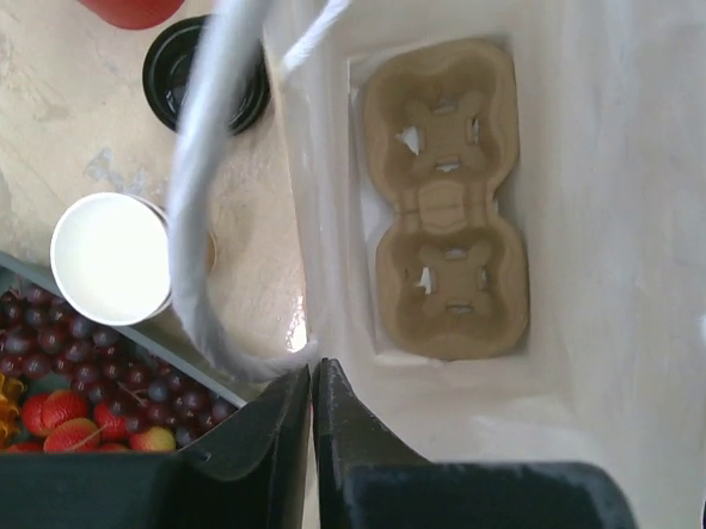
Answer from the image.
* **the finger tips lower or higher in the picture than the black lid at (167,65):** Lower.
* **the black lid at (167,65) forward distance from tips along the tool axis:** 11 inches.
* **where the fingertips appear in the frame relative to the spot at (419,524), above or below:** Above.
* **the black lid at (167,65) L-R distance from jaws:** 5 inches to the left.
